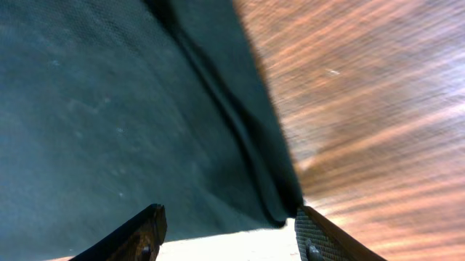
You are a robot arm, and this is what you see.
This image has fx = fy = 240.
Need the left-right offset of the fabric at pixel column 139, row 127 wrt the fingertips. left: 4.2 cm
How far in front of the tool tip does the fabric at pixel column 139, row 127 sit along the approach axis, ignoring sideways offset? approx. 2.7 cm
